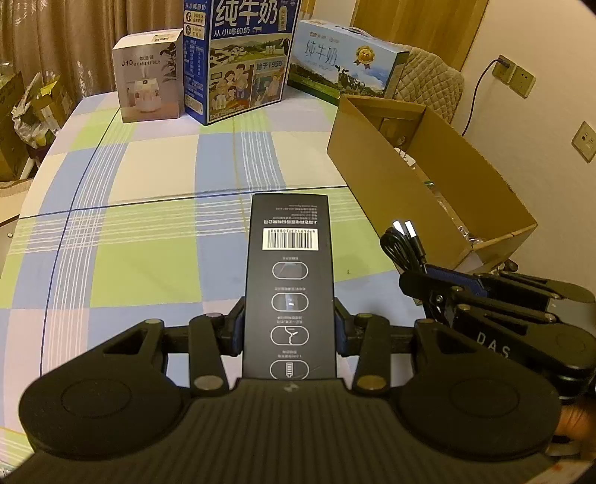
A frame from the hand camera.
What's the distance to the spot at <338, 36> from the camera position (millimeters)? about 535 mm
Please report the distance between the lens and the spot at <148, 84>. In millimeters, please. about 440 mm
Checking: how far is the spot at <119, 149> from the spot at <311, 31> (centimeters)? about 52.8 cm
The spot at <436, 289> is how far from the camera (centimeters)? about 16.7 cm
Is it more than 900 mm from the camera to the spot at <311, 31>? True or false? false
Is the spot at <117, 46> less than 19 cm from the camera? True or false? false
